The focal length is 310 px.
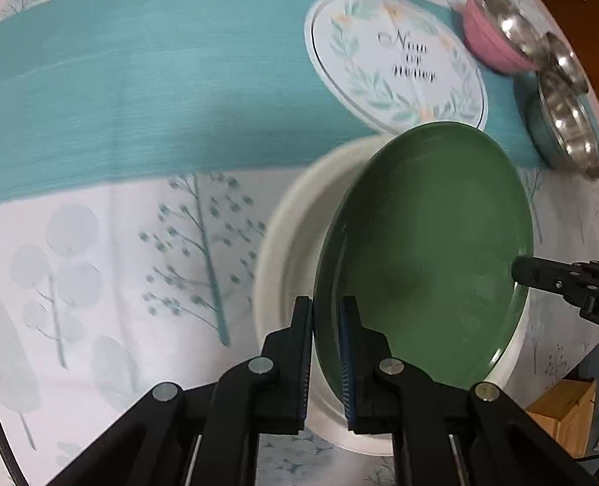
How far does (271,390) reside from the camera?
76mm

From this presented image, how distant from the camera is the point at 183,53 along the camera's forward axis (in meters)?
0.193

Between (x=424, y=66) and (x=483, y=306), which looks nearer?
(x=483, y=306)

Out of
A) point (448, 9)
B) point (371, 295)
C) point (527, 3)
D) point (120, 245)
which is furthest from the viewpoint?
point (527, 3)

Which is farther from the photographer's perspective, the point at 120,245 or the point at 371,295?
the point at 120,245

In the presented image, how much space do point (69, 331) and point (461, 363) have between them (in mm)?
259

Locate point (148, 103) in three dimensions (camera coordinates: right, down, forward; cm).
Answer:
(-10.8, -9.6, 18.3)

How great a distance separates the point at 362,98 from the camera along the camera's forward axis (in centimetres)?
22.3

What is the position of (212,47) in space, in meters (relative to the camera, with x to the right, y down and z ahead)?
(-0.070, -0.150, 0.199)

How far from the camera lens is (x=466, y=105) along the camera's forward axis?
25.3cm

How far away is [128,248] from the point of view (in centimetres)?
17.0

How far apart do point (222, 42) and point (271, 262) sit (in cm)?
17.7

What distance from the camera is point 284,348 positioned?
0.304 ft

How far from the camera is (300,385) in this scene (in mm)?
78

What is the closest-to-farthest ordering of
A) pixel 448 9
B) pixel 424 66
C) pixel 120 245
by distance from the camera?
pixel 120 245 → pixel 424 66 → pixel 448 9

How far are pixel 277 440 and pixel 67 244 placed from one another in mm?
186

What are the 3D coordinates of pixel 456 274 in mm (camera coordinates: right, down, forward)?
(96, 21, 174)

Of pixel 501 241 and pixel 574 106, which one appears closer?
pixel 501 241

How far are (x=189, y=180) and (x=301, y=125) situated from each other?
86mm

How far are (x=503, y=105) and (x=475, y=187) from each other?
20.4 cm

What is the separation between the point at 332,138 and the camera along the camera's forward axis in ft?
0.693

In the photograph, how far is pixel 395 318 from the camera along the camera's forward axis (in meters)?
0.157

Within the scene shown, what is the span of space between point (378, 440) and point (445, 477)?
0.509 feet
